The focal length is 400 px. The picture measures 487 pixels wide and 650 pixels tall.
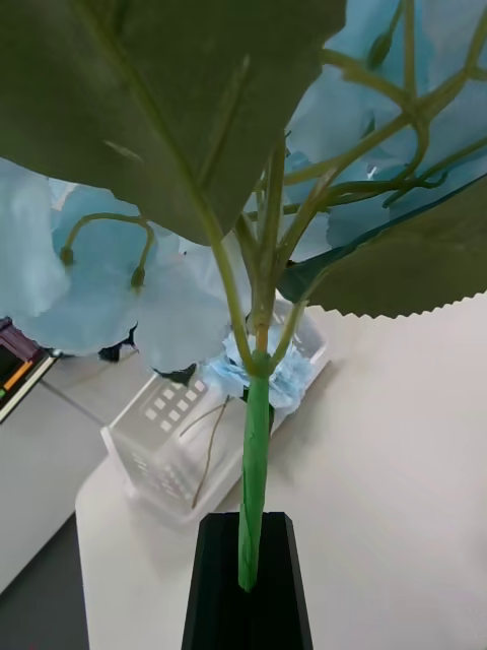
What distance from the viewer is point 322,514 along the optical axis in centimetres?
45.6

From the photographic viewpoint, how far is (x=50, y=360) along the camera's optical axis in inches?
70.66

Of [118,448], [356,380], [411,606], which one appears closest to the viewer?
[411,606]

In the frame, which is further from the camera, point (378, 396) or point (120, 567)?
point (120, 567)

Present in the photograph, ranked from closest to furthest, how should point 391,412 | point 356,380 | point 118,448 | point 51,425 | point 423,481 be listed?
point 423,481
point 391,412
point 356,380
point 118,448
point 51,425

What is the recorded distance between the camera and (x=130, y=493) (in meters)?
0.528

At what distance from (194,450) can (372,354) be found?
34.6 cm

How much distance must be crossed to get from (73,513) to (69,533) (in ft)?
0.343

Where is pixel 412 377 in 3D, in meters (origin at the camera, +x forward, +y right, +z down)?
(0.505, 0.221, 0.065)

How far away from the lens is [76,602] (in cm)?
178.3

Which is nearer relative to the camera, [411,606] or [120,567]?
[411,606]

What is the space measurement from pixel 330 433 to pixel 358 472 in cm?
7.6

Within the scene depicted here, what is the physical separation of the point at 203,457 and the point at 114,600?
0.781 ft

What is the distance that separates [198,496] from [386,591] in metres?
0.318

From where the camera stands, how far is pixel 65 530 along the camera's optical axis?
226.7 centimetres

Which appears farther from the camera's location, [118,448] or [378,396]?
[118,448]

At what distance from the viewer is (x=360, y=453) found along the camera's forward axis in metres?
0.478

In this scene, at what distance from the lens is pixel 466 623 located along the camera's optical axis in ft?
1.013

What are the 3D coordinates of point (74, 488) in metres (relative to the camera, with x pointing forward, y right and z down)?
(2.238, -0.925, 0.913)

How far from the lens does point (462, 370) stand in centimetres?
46.5

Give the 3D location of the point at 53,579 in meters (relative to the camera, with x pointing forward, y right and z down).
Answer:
(2.015, -0.945, 1.293)

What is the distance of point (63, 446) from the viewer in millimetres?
2141

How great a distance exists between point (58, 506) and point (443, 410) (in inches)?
92.66
